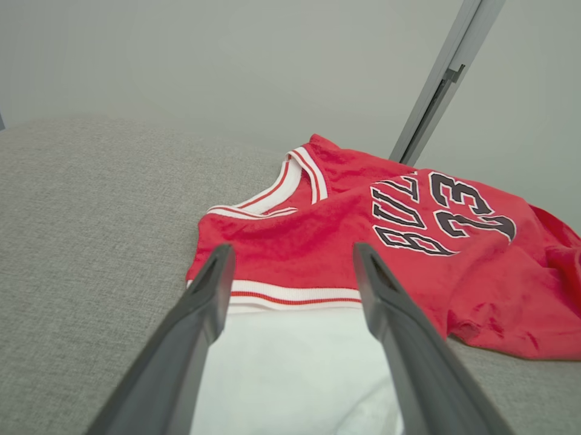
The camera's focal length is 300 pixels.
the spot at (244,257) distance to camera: 19.8 cm
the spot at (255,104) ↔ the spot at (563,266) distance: 59.2 cm
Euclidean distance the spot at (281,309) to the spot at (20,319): 13.4 cm
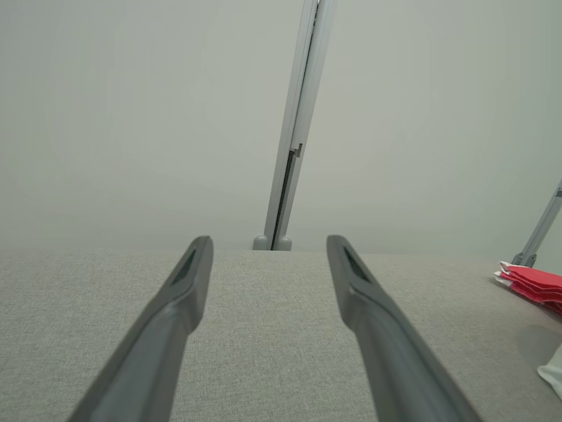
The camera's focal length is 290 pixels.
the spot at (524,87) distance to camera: 80.6 cm
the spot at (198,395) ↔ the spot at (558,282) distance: 55.5 cm
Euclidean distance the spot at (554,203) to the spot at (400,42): 83.8 cm
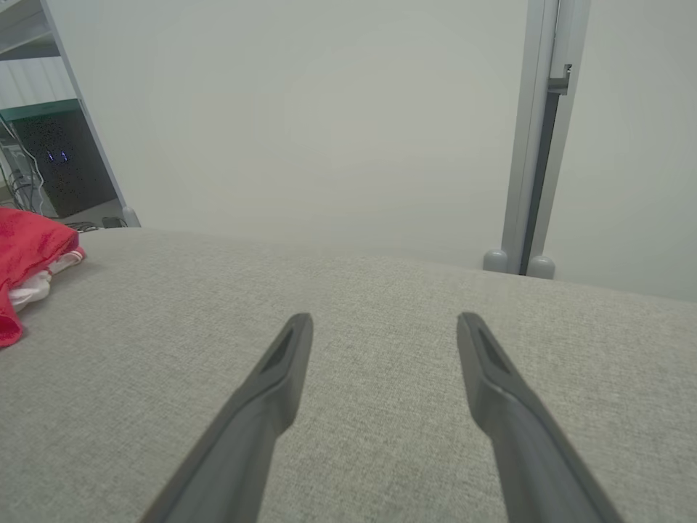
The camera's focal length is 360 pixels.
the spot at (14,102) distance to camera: 197.4 cm
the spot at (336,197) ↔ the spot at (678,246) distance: 53.1 cm
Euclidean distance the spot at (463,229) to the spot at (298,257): 34.6 cm
